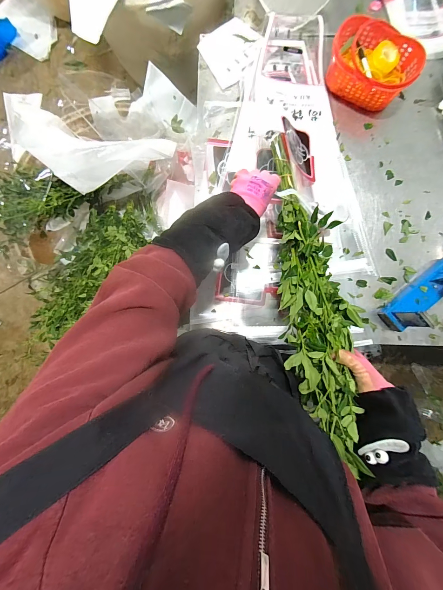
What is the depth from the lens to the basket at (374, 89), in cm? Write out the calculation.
Opposite edges: (334, 36), (413, 82)
Physical size across the line of sight ≈ 21.7 cm
Apparent size = √((413 − 334)² + (82 − 36)²) = 91 px
Focal length ≈ 260 px
Distance = focal length × physical size / apparent size = 260 × 21.7 / 91 = 62.0 cm
